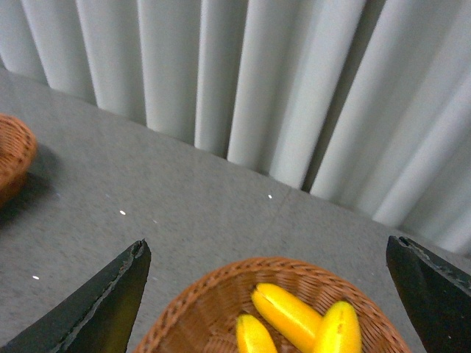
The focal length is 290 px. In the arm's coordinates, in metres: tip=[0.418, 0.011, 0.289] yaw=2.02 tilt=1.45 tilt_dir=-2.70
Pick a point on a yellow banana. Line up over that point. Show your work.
Yellow banana: at (285, 312)
Spot straight below the gripper: below the picture
Error right in the picture ≈ 0.069 m
Error up in the picture ≈ 0.092 m
Picture right, in the arm's axes = (cos(yaw), sin(yaw)) = (cos(2.02), sin(2.02)) = (-0.434, 0.901)
Picture up, in the arm's axes = (-sin(yaw), cos(yaw)) = (-0.901, -0.434)
Move = error right * picture right + error up * picture up = 0.069 * (-0.434, 0.901) + 0.092 * (-0.901, -0.434) = (-0.113, 0.022) m
Target = tip + move = (0.418, 0.011) + (-0.113, 0.022) = (0.305, 0.033) m
Distance to move = sqrt((-0.113)^2 + 0.022^2) = 0.115 m
Already lined up (within 0.02 m)? 0.115 >= 0.02, so no
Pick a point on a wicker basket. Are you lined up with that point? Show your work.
Wicker basket: at (196, 323)
Spot straight below the gripper: below the picture
Error right in the picture ≈ -0.021 m
Error up in the picture ≈ 0.083 m
Picture right, in the arm's axes = (cos(yaw), sin(yaw)) = (cos(2.02), sin(2.02)) = (-0.434, 0.901)
Picture up, in the arm's axes = (-sin(yaw), cos(yaw)) = (-0.901, -0.434)
Move = error right * picture right + error up * picture up = -0.021 * (-0.434, 0.901) + 0.083 * (-0.901, -0.434) = (-0.066, -0.055) m
Target = tip + move = (0.418, 0.011) + (-0.066, -0.055) = (0.352, -0.044) m
Distance to move = sqrt((-0.066)^2 + (-0.055)^2) = 0.086 m
Lined up (within 0.02 m)? 0.086 >= 0.02, so no
